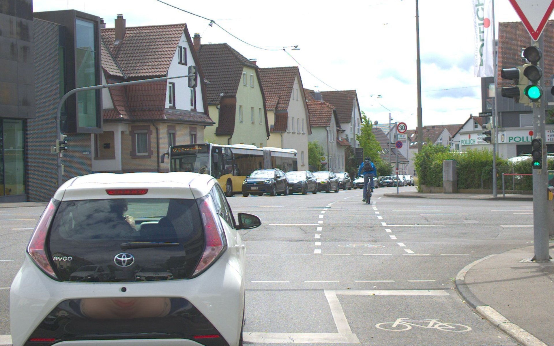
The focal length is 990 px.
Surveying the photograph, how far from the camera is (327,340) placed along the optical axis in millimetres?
8615

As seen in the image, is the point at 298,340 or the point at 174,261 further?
the point at 298,340

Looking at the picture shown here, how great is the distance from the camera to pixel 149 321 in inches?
252

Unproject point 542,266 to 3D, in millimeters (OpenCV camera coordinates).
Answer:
(3831, 1386, 14185)

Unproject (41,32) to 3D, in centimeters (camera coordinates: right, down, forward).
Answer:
(-1090, -635, 4622)

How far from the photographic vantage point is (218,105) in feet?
243

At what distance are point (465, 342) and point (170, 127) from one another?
5291cm

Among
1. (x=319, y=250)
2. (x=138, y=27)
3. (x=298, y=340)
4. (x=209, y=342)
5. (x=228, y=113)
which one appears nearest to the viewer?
(x=209, y=342)

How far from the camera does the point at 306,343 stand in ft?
28.1

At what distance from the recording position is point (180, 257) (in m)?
6.51

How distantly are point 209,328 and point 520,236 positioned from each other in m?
17.1

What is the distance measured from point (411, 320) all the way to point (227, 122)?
64.4m

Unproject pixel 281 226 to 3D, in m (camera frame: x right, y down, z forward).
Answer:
(0.16, 1.36, 23.83)

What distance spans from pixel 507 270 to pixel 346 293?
119 inches

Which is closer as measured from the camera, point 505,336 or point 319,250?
point 505,336

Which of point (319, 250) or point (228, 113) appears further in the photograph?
point (228, 113)

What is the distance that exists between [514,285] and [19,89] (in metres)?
35.5

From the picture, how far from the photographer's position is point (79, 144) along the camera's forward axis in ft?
166

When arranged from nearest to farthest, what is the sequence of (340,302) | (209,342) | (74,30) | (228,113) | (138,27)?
(209,342)
(340,302)
(74,30)
(138,27)
(228,113)

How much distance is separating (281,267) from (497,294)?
4.05 meters

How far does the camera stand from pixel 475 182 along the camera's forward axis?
46.5 m

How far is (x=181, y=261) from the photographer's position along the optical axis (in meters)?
6.48

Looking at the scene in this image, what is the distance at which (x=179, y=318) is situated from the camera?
20.9 ft
